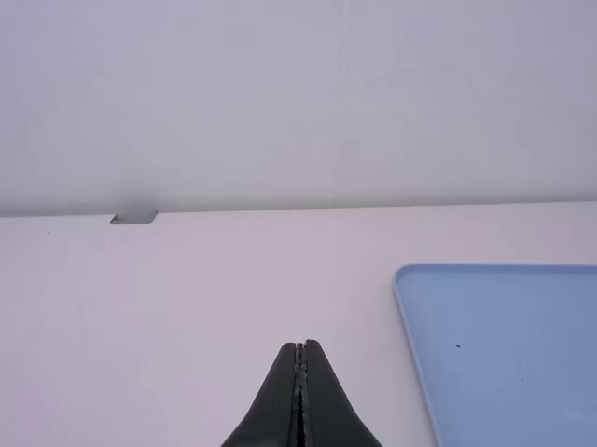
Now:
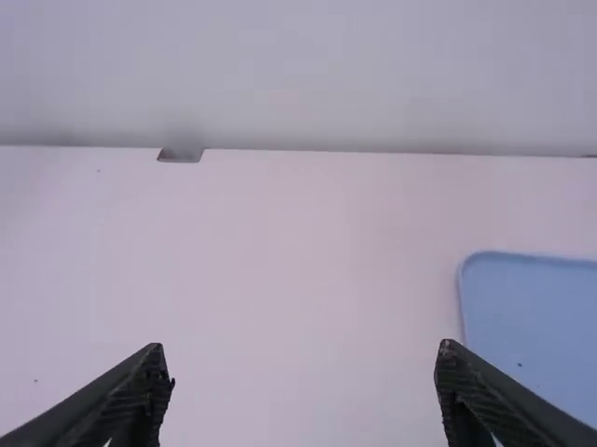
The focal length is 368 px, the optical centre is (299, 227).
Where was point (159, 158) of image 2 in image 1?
[111, 221]
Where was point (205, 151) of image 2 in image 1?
[158, 214]
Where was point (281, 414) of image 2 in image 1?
[230, 415]
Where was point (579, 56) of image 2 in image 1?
[456, 121]
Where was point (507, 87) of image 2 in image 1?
[411, 146]
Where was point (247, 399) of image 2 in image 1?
[194, 404]
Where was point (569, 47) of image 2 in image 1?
[447, 114]
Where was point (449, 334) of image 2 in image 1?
[392, 330]
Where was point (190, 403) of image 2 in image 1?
[130, 416]
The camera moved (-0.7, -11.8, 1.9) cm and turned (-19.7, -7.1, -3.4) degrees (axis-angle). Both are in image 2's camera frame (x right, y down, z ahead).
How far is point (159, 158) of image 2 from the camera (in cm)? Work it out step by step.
Match in image 1: (111, 221)
Lens distortion: small
Corrected for the turn = (111, 221) rotated by (19.7, 7.1, 3.4) degrees = (159, 82)
Parallax in y = 82 - 158 = -76 px
Pixels from centre = 82 - 227 = -145 px
Depth = (focal length * move down - pixels from centre * move ahead) / parallax = (368 * (-11.8) - (-145) * 1.9) / (-76) = (-4342.4 - (-275.5)) / (-76) = -4066.9 / (-76) = 53.5 cm
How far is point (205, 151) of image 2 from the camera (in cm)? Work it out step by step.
Match in image 1: (158, 214)
Lens distortion: small
Corrected for the turn = (158, 214) rotated by (19.7, 7.1, 3.4) degrees = (205, 76)
Parallax in y = 76 - 151 = -75 px
Pixels from centre = 76 - 227 = -151 px
Depth = (focal length * move down - pixels from centre * move ahead) / parallax = (368 * (-11.8) - (-151) * 1.9) / (-75) = (-4342.4 - (-286.9)) / (-75) = -4055.5 / (-75) = 54.1 cm
